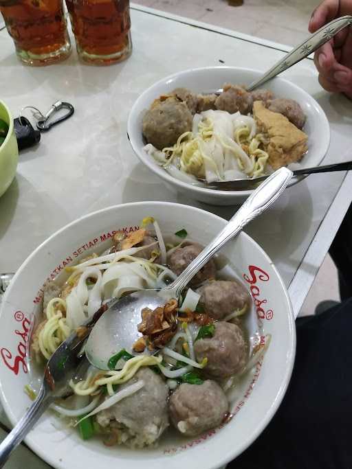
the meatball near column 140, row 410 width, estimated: 5 cm
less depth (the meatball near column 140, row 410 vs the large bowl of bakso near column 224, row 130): The meatball
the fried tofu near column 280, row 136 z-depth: 49 cm
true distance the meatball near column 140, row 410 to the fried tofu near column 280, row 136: 26 cm
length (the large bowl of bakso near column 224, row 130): 18 cm
